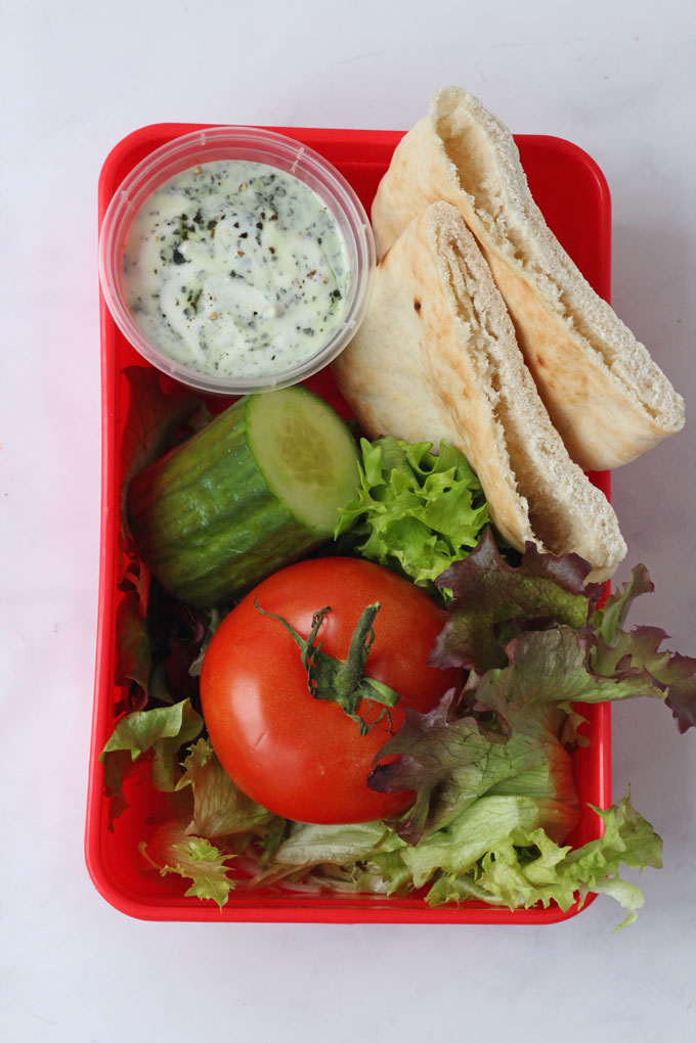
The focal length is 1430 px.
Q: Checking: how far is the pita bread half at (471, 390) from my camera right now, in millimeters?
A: approximately 363 mm
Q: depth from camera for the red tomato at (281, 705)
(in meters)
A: approximately 0.363 m
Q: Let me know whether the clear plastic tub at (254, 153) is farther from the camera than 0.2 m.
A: yes
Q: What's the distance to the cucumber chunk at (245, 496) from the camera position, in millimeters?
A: approximately 374 mm
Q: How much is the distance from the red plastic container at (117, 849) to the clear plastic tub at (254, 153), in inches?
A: approximately 7.6 in
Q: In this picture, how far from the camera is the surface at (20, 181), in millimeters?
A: approximately 422 mm
